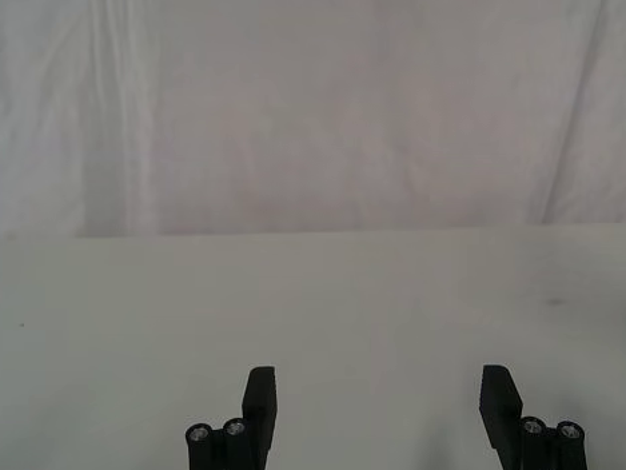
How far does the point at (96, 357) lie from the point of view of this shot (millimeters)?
405 mm

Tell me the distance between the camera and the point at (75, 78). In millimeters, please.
535 mm

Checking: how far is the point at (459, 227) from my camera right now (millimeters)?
636 mm

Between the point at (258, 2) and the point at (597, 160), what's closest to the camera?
The point at (258, 2)

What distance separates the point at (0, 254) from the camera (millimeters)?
543 mm

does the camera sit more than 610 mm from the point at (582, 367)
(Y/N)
N

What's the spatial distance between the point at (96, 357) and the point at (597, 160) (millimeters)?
571 mm

